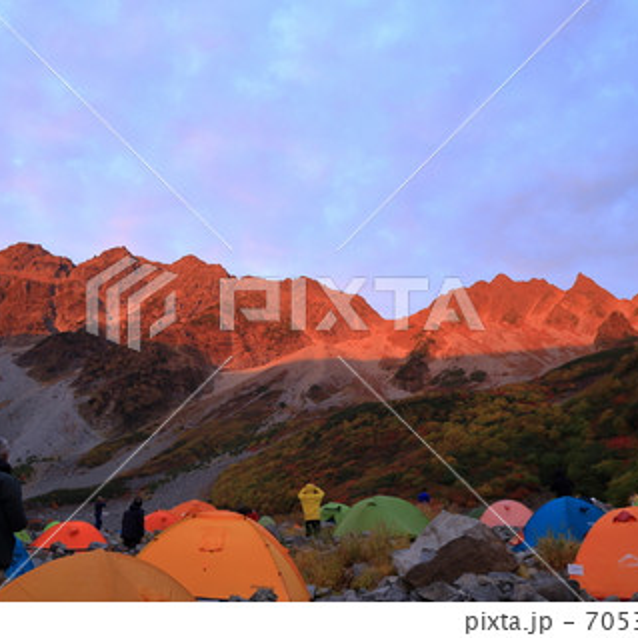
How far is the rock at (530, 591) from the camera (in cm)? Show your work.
Opposite edges: (510, 599), (547, 599)
Real span: about 34.0 cm
Span in the image = 547 - 510 = 37 px
Focal length: about 620 px
Depth = focal length * real span / span in the image = 620 * 34.0 / 37 = 569.7 cm
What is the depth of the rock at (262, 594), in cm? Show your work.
Opposite edges: (247, 599), (278, 599)
Real span: about 31.9 cm
Span in the image = 278 - 247 = 31 px
Depth = focal length * real span / span in the image = 620 * 31.9 / 31 = 638.0 cm
